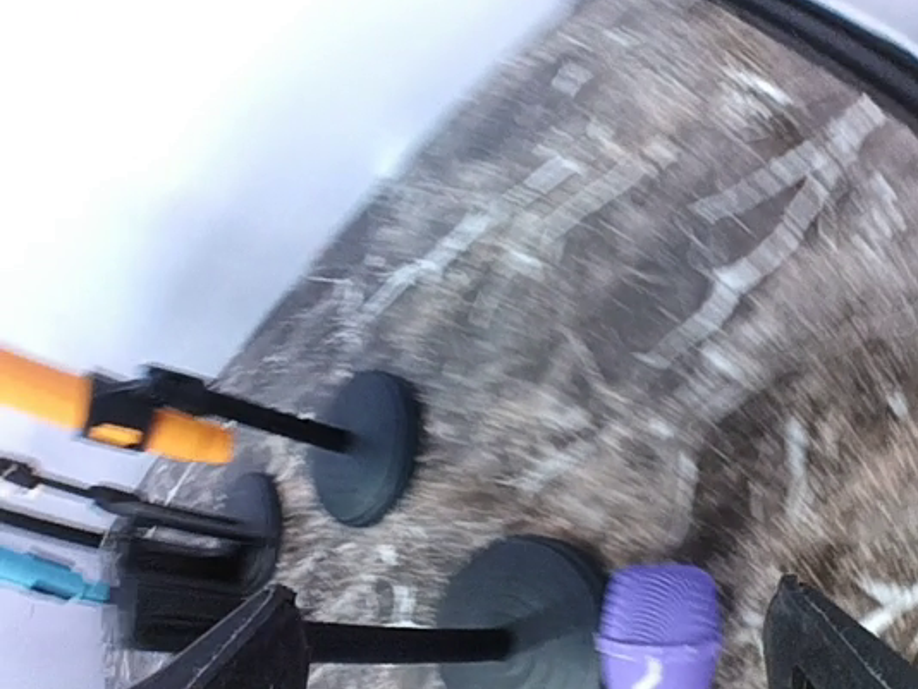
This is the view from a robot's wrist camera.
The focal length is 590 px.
(1) find the forward offset of the orange mic from the fingertips along the tool axis
Roughly is fine.
Solution: around 5 inches
(2) lateral offset of the orange mic from the gripper fingers? Roughly is fine.
Solution: left by 11 inches
(3) What is the two-direction offset between the gripper axis and the purple microphone? Roughly is fine.
Solution: right by 2 inches, down by 4 inches
(4) What's the camera depth reading for the purple microphone? Roughly is fine.
Solution: around 8 inches
